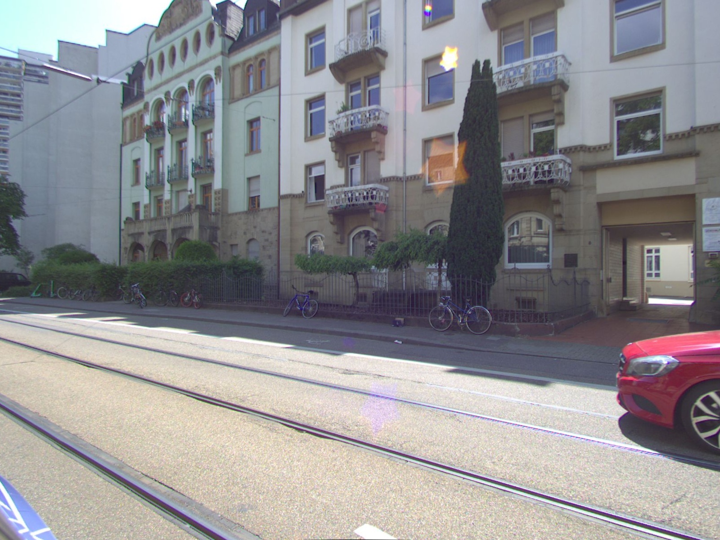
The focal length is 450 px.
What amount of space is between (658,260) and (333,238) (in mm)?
28204

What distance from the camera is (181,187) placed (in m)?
31.2

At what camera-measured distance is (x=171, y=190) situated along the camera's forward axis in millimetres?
31993

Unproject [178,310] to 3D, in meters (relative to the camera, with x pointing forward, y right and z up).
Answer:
(19.36, -7.80, -1.71)

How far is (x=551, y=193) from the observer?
52.5 ft

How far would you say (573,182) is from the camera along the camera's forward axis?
15.6 metres

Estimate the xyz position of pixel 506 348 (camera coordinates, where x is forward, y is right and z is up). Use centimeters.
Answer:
(985, 321, -168)

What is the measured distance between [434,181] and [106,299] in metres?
19.6

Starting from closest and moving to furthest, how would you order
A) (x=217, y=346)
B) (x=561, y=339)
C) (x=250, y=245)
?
1. (x=217, y=346)
2. (x=561, y=339)
3. (x=250, y=245)

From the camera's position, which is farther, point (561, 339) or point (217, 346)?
point (561, 339)

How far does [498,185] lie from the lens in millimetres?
12500

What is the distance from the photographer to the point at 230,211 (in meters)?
28.3

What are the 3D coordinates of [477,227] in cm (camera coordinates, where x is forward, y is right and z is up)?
(1230, 322, 112)

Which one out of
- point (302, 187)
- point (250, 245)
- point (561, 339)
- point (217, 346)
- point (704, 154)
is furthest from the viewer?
point (250, 245)

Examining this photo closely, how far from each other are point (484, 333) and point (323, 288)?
13.1 m

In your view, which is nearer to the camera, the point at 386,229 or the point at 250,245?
the point at 386,229

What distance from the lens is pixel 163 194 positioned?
32792 mm

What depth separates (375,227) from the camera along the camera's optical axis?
20.2 m

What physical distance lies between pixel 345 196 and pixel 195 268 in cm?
773

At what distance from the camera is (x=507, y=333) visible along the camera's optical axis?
11.1m

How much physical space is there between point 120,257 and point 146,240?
8.70 metres

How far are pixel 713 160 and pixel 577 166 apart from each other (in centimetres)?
369

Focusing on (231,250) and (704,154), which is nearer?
(704,154)
